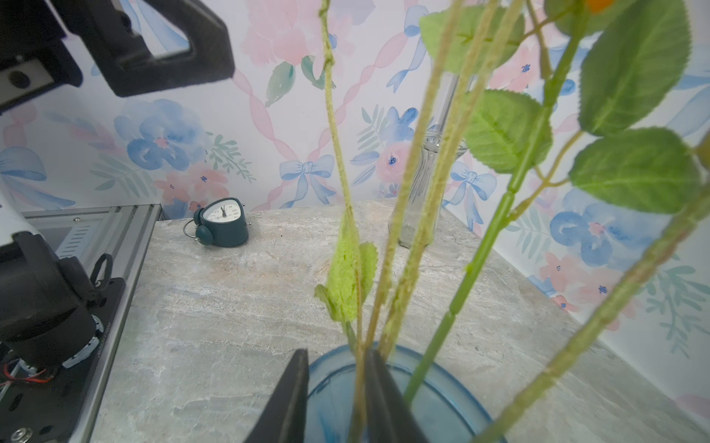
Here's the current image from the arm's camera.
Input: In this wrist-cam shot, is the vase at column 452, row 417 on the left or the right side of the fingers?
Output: For the vase at column 452, row 417, it's right.
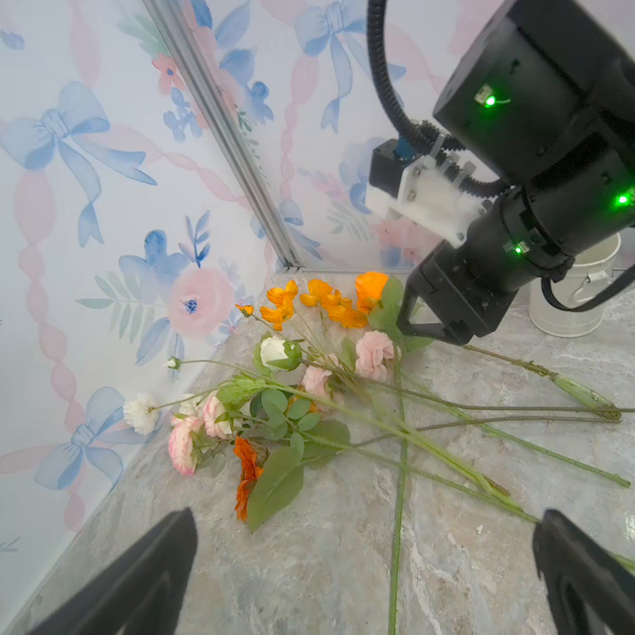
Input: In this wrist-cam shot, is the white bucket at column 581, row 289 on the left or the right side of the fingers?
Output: For the white bucket at column 581, row 289, it's right.
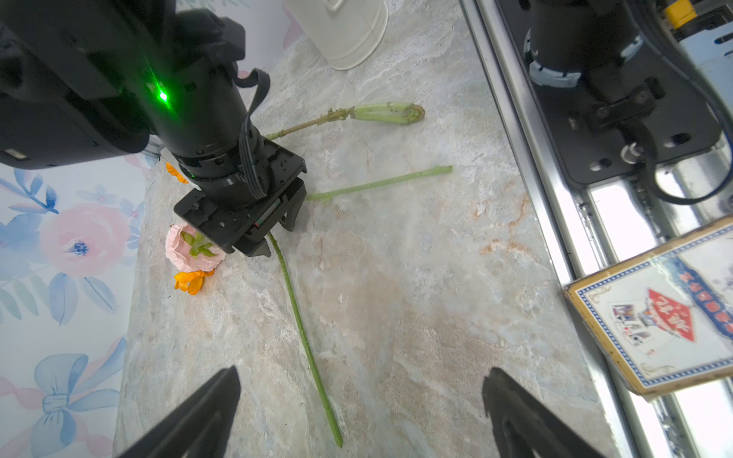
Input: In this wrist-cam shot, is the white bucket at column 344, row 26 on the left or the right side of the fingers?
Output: For the white bucket at column 344, row 26, it's left.
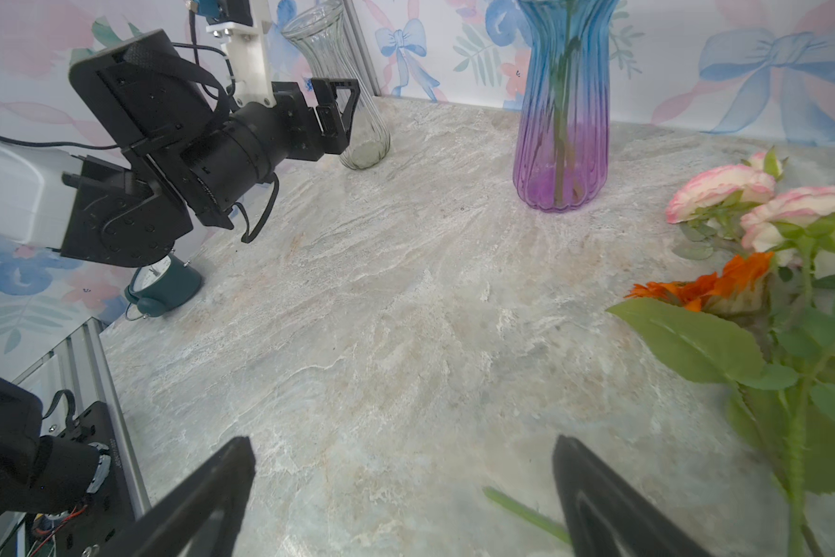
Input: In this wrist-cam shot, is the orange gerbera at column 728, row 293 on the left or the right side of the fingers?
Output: For the orange gerbera at column 728, row 293, it's right.
